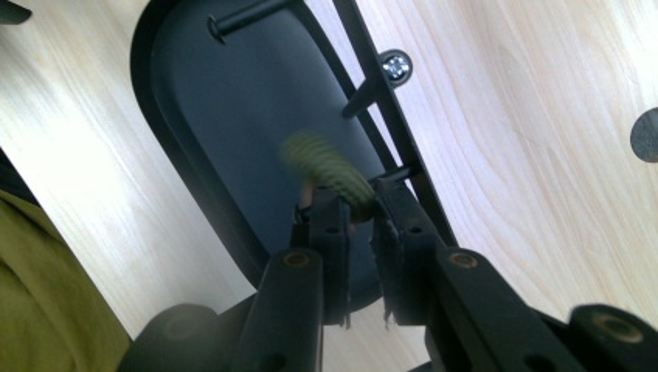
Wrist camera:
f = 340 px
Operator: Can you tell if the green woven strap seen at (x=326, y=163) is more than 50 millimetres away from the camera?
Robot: yes
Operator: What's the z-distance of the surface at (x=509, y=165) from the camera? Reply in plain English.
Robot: From where the picture was taken, the surface at (x=509, y=165) is about 300 millimetres away.
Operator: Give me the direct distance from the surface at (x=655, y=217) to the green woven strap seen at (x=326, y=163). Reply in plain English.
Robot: Between the surface at (x=655, y=217) and the green woven strap seen at (x=326, y=163), the distance is 359 millimetres.
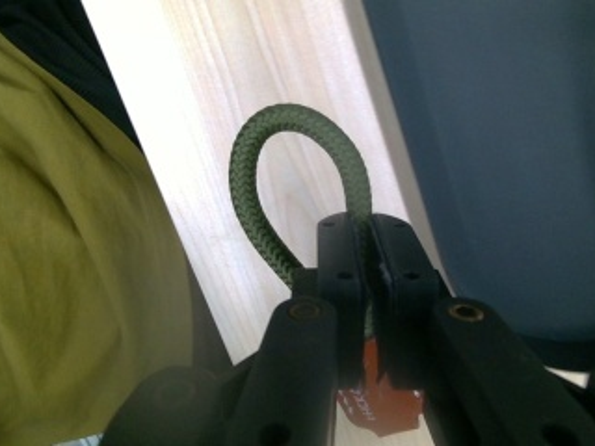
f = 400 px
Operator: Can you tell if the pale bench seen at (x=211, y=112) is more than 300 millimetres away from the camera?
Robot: no
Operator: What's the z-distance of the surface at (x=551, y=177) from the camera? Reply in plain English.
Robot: From where the picture was taken, the surface at (x=551, y=177) is about 195 millimetres away.
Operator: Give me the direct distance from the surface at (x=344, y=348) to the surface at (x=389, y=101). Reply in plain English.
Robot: Between the surface at (x=344, y=348) and the surface at (x=389, y=101), the distance is 151 millimetres.
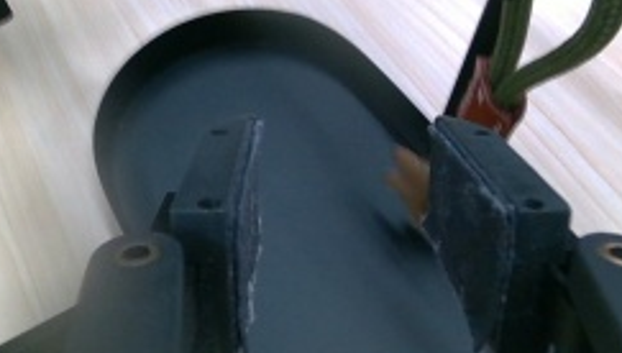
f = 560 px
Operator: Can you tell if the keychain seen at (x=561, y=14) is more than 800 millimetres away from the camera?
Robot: no
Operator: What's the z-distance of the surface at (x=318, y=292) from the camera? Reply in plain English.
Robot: From where the picture was taken, the surface at (x=318, y=292) is about 266 millimetres away.
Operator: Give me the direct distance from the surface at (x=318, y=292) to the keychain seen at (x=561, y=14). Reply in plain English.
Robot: Between the surface at (x=318, y=292) and the keychain seen at (x=561, y=14), the distance is 252 millimetres.
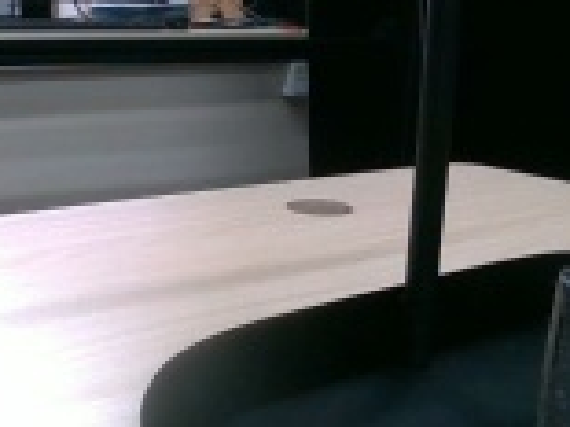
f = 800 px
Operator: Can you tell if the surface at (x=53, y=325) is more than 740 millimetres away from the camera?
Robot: no
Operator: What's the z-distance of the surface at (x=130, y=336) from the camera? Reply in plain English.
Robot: From where the picture was taken, the surface at (x=130, y=336) is about 336 millimetres away.
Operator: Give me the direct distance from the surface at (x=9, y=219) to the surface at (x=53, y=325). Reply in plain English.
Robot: Between the surface at (x=9, y=219) and the surface at (x=53, y=325), the distance is 204 millimetres.
